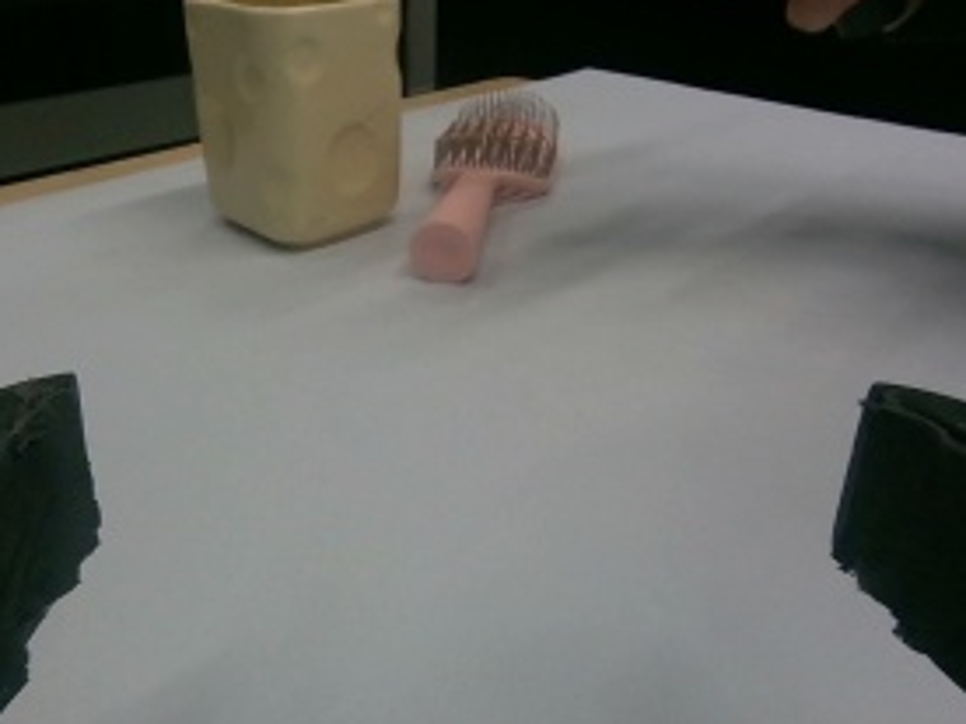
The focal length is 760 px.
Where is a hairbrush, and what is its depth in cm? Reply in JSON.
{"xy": [498, 141], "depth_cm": 43.2}
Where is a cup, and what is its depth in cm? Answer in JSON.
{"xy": [295, 71], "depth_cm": 32.7}
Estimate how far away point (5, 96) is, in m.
1.591
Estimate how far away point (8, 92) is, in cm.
159.3
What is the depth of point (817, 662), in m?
0.178
